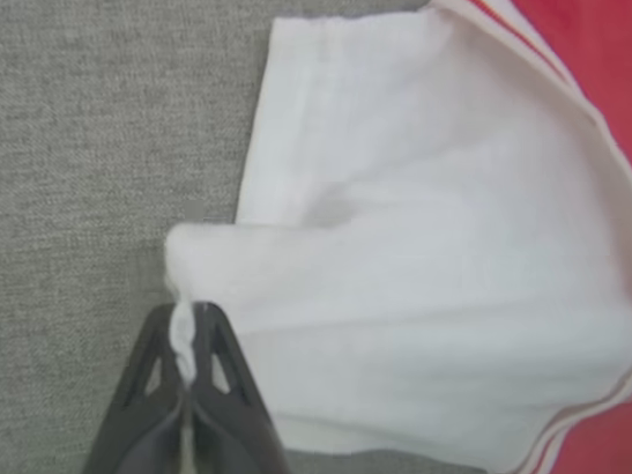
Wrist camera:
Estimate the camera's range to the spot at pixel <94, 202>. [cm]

Around 13.1 cm

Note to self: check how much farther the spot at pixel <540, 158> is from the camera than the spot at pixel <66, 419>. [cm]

Around 4.3 cm

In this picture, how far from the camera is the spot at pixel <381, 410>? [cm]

Around 14.2 cm

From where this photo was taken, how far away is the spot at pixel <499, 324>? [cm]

Around 14.6 cm

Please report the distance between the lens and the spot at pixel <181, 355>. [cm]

Around 8.5 cm

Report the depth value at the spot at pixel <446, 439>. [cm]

Around 15.4 cm

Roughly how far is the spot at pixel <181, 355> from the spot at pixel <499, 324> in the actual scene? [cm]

Around 8.7 cm

